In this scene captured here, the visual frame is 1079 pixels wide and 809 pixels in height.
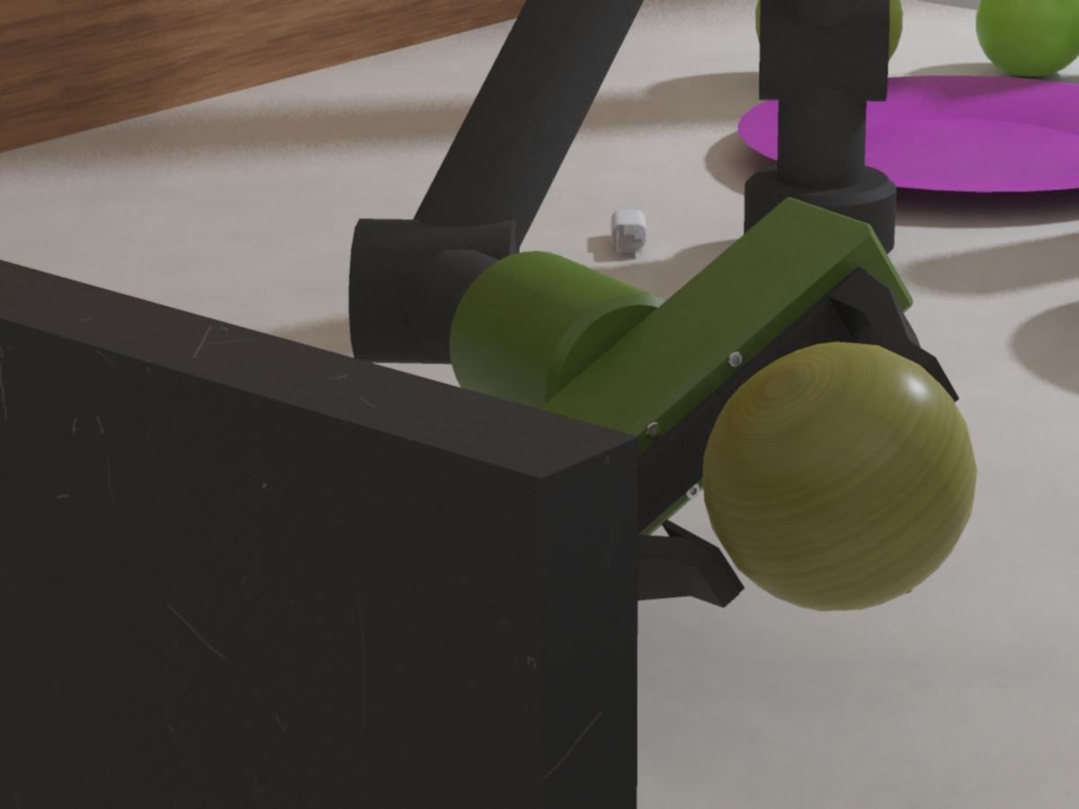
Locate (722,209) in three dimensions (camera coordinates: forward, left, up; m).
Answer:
(1.449, -0.088, 0.093)

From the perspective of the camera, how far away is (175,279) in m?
1.351

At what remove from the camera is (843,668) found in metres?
0.954

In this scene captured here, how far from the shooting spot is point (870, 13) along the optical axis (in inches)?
52.15

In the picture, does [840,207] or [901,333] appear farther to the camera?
[840,207]

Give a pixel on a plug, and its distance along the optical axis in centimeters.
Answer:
[628, 231], 137.5 centimeters

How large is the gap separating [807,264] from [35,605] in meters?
0.503

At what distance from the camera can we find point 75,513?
45.5cm

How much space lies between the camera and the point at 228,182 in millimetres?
1504

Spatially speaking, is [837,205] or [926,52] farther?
[926,52]

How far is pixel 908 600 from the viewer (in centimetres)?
100.4

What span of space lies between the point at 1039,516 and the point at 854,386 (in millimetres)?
260

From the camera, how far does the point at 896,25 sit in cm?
165.0

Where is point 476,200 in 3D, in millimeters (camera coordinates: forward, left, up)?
(1089, 23, 73)

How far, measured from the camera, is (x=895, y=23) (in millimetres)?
1649

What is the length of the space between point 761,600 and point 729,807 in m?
0.150

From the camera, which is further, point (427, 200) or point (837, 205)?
point (837, 205)

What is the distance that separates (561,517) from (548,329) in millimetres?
575
